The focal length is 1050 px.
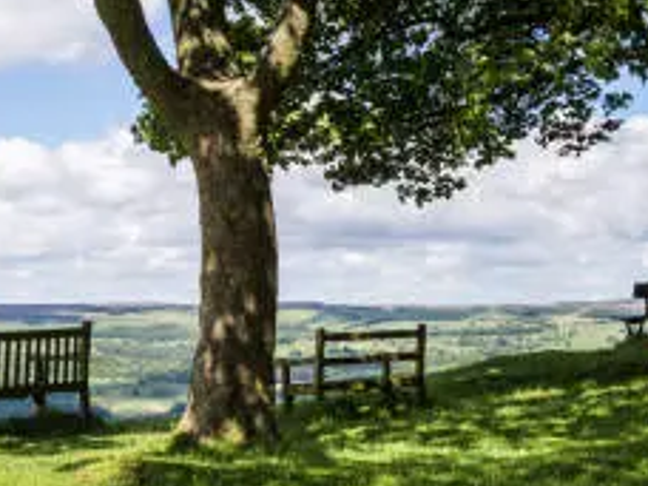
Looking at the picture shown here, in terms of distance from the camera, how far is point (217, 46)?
15712 mm

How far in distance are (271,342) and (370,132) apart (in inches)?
176

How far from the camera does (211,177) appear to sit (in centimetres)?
1495

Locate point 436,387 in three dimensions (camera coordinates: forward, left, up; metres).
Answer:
(24.67, -2.67, -3.43)

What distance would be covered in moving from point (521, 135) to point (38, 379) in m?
11.6

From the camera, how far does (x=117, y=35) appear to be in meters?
15.2

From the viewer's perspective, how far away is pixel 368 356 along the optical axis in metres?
21.1

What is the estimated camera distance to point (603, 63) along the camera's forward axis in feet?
30.5

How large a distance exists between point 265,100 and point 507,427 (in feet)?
20.8

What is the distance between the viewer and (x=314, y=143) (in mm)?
22598

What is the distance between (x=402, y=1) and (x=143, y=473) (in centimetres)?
1256

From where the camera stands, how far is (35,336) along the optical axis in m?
21.2

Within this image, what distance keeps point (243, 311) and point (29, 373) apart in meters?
8.46

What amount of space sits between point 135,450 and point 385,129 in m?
6.93

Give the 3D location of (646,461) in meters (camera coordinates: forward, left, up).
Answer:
(11.16, -3.53, -2.40)

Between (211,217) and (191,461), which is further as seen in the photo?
(211,217)

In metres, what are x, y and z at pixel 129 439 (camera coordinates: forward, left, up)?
(18.75, 3.34, -3.42)

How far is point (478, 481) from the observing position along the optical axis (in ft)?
29.5

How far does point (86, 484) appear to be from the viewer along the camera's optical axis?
10190mm

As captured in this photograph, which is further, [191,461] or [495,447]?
[495,447]
